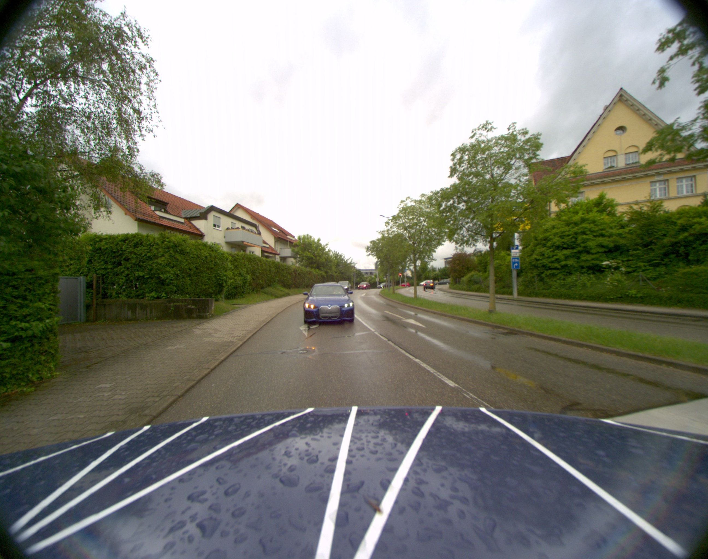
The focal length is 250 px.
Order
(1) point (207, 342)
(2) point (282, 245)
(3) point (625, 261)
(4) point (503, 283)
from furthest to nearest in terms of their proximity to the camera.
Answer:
(2) point (282, 245) → (4) point (503, 283) → (3) point (625, 261) → (1) point (207, 342)

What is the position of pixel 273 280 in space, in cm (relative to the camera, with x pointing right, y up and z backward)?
(-799, 18, -2428)

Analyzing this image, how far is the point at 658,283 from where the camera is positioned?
13247 mm

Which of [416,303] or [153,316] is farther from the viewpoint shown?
[416,303]

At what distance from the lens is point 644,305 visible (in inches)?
493

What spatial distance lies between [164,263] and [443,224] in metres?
11.3

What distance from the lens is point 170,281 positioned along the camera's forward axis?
9.93 m

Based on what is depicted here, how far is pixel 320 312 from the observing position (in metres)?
8.36

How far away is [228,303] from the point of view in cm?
1625

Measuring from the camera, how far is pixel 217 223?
2586 centimetres

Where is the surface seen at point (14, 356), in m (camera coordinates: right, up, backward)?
(-4.69, -1.02, -3.42)

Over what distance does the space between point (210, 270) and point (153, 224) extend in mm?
11842

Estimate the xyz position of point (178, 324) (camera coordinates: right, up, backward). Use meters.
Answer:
(-6.51, -1.57, -9.13)

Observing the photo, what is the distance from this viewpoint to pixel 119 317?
387 inches

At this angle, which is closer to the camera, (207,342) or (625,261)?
(207,342)

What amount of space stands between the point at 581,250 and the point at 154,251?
24.5 m

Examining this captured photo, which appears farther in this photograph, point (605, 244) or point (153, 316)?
point (605, 244)

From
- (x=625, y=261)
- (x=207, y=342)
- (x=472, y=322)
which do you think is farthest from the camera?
(x=625, y=261)

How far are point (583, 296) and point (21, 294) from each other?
22.5 m

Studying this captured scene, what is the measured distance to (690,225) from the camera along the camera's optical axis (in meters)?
12.7

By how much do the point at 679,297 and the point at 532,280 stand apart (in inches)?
314

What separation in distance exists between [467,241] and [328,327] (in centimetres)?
623

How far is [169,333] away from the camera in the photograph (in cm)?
776
